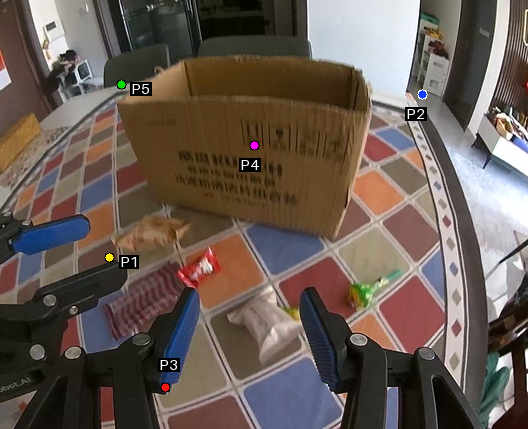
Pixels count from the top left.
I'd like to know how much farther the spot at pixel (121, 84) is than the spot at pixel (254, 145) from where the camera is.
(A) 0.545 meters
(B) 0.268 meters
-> A
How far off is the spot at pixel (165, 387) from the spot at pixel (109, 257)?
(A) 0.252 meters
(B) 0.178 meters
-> A
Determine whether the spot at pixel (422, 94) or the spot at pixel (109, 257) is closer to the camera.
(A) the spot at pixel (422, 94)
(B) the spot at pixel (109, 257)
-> B
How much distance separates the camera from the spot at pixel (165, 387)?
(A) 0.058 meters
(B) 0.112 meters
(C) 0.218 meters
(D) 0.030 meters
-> A
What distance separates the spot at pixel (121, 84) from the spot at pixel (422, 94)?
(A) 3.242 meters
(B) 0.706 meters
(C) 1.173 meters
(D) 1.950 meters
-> A
